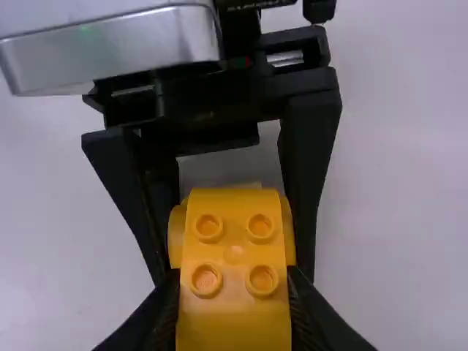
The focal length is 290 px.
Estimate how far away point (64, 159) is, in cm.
19.5
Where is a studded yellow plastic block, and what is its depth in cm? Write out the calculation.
Position in the image: (234, 245)
Opposite edges: (172, 268), (286, 268)
Apparent size = 286 − 172 = 114 px
Real size ≈ 3.7 cm
Depth = focal length × real size ÷ apparent size = 290 × 3.7 ÷ 114 = 9.4 cm
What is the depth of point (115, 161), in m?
0.104
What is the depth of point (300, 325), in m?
0.070
